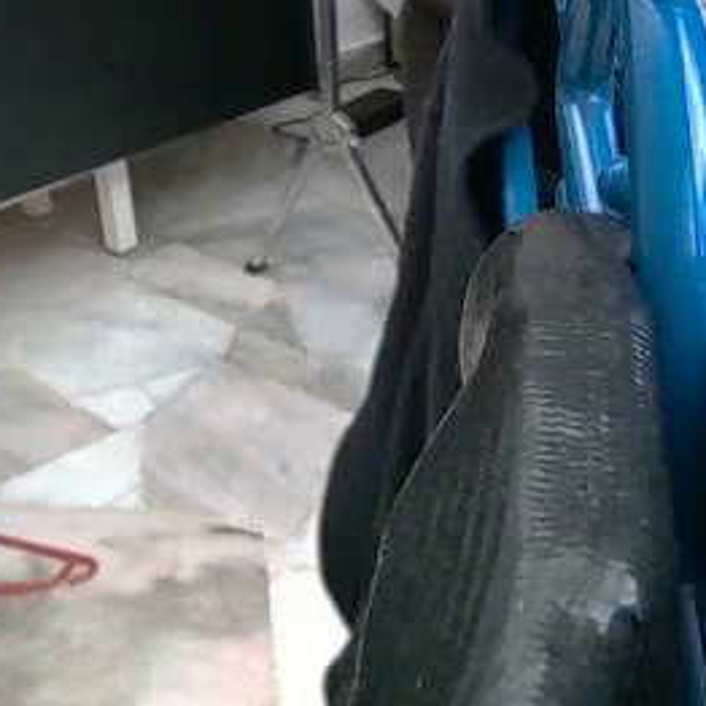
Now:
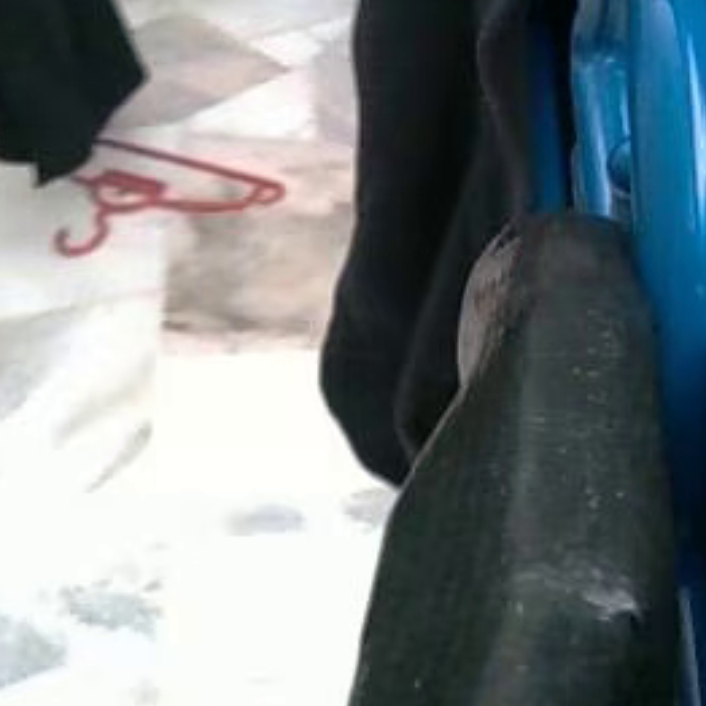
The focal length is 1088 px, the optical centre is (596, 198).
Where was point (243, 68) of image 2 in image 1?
[67, 429]
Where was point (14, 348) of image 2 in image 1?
out of view
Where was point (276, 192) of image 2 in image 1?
[88, 569]
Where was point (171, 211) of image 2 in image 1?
out of view
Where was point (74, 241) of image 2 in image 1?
out of view
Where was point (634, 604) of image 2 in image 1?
on the gripper
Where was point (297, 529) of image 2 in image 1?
out of view
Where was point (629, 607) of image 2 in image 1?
on the gripper
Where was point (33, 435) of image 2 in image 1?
out of view
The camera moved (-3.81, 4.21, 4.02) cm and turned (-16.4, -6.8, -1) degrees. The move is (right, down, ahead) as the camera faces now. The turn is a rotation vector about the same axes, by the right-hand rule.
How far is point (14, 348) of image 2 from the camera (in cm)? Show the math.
Same point in image 1: out of view, so can't triangulate
Depth by eye ≈ 103.5 cm
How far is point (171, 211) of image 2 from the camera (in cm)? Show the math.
Same point in image 1: out of view, so can't triangulate
Depth by eye ≈ 116.7 cm
